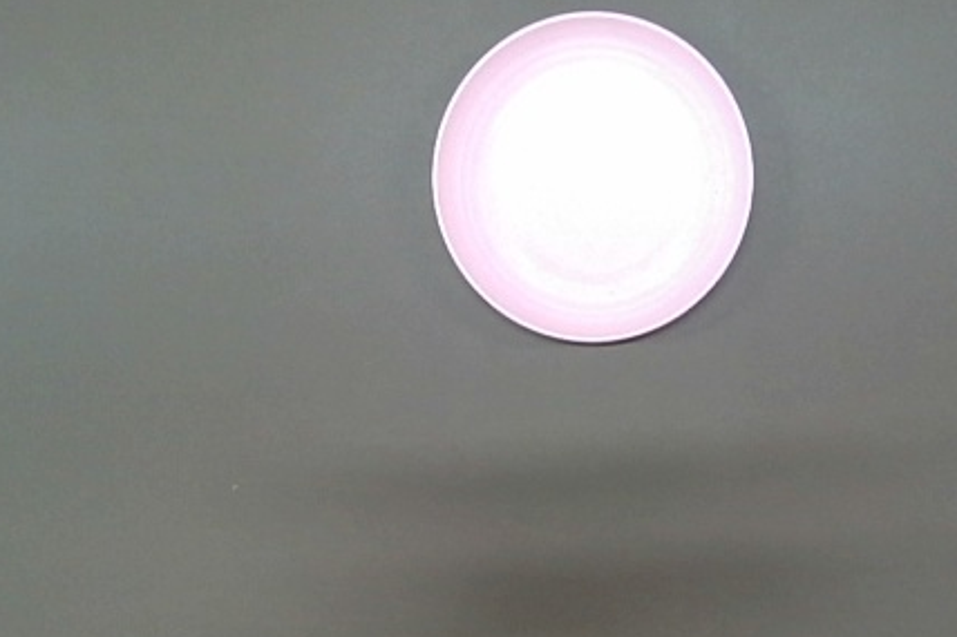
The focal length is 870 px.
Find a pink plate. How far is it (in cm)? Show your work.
Location: (593, 175)
Edge pixels: (479, 62), (708, 291)
Size in pixels = sqrt((708 - 479)^2 + (291 - 62)^2) = 324 px
Physical size: about 20.0 cm
Depth = focal length * physical size / size in pixels = 870 * 20.0 / 324 = 53.7 cm
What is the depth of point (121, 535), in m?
0.61
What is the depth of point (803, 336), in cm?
56.8
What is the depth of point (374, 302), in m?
0.57
